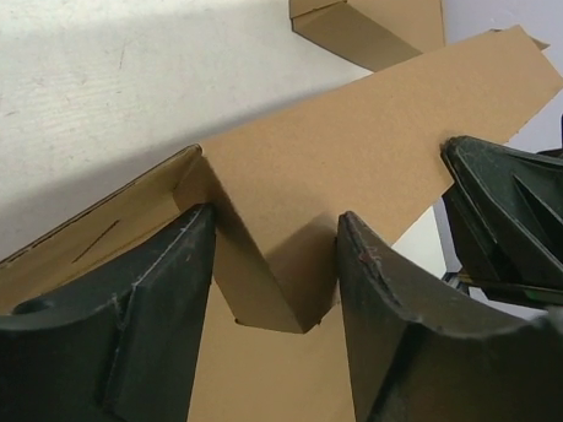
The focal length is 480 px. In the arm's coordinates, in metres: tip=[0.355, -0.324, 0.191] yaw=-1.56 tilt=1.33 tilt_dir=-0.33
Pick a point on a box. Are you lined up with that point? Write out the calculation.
Box: at (357, 146)
Going straight down, the gripper lands at: (274, 219)
Gap right in the image ~ 0.036 m
Gap up in the image ~ 0.032 m
Image right, in the arm's axes = (cos(yaw), sin(yaw)) = (cos(-1.56), sin(-1.56)) = (0.011, -1.000)
Image up, in the arm's axes = (-sin(yaw), cos(yaw)) = (1.000, 0.011)
Move = gap right * image right + gap up * image up = 0.036 * (0.011, -1.000) + 0.032 * (1.000, 0.011) = (0.032, -0.036) m
Target = tip + move = (0.355, -0.324) + (0.032, -0.036) = (0.387, -0.360) m
Distance to move = sqrt(0.032**2 + (-0.036)**2) = 0.048 m
Lined up (within 0.02 m)? 0.048 >= 0.02, so no
